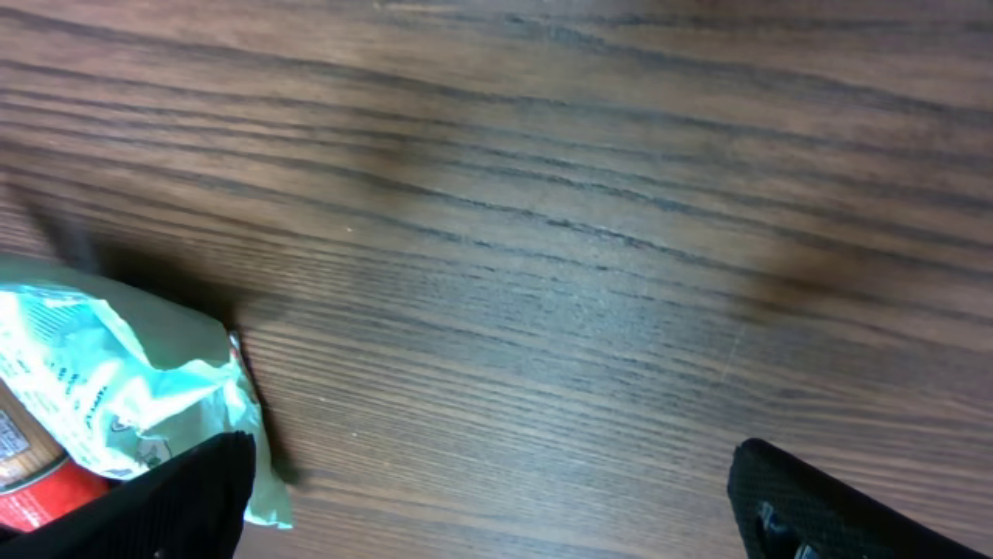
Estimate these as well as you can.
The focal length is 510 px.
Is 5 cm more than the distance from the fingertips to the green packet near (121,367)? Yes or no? No.
